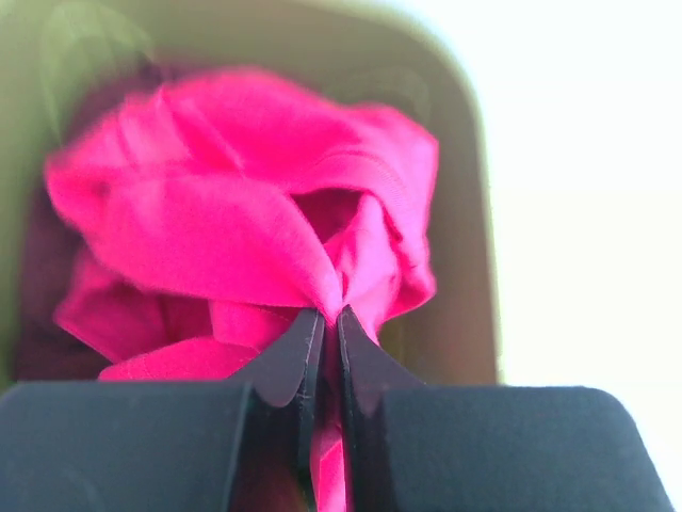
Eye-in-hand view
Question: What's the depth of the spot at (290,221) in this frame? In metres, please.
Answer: ~0.146 m

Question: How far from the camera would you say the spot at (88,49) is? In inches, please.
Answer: ~10.9 in

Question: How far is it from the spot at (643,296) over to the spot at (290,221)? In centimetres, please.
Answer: ~55.0 cm

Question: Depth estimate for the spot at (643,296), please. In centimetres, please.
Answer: ~51.6 cm

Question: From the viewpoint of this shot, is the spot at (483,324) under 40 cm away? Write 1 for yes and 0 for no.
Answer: 1

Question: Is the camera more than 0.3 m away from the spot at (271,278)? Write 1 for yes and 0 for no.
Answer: 0

